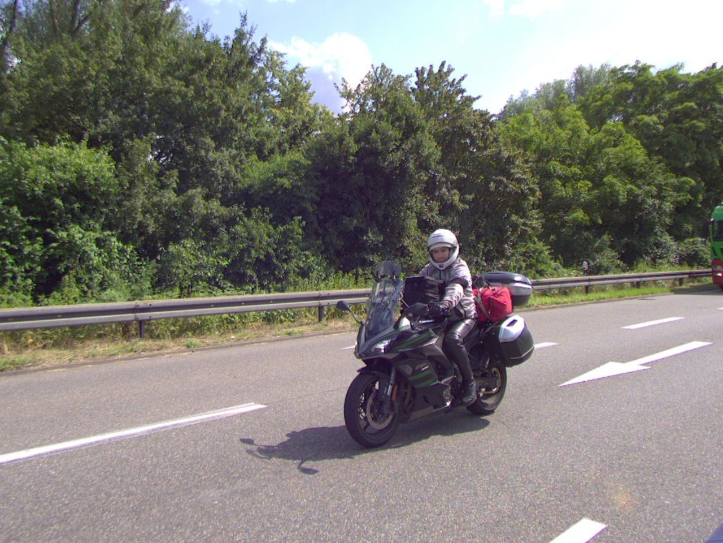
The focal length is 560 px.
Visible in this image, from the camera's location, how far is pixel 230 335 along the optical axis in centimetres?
998

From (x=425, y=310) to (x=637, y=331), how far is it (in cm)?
842

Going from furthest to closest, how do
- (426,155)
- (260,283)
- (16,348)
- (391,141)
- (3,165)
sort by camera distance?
(426,155) → (391,141) → (260,283) → (3,165) → (16,348)

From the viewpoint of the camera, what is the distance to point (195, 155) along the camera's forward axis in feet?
54.9

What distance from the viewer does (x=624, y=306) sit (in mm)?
17169

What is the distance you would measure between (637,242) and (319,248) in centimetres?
2303

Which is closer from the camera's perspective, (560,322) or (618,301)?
(560,322)

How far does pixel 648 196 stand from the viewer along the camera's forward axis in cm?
3229

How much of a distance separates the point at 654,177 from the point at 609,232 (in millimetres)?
4165

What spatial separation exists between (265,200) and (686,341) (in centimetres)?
1066

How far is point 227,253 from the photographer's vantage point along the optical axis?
14.4 m

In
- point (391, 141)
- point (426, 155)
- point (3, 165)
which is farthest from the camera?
point (426, 155)

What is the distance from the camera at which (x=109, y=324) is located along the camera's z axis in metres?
9.32

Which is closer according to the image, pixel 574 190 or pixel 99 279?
pixel 99 279

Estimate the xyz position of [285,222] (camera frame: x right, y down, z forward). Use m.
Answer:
(-2.22, -1.38, 16.09)

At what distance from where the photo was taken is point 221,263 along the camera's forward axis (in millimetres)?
13921

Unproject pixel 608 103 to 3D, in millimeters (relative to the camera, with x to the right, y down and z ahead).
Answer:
(16284, -10787, 39267)

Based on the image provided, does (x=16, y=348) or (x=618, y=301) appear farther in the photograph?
(x=618, y=301)

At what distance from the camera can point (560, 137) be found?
3026cm

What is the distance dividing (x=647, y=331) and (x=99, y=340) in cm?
991

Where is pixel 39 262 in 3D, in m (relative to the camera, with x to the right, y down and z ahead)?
(-6.82, -0.17, 11.15)

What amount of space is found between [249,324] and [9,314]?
15.5 ft

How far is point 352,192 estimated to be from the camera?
1717 centimetres
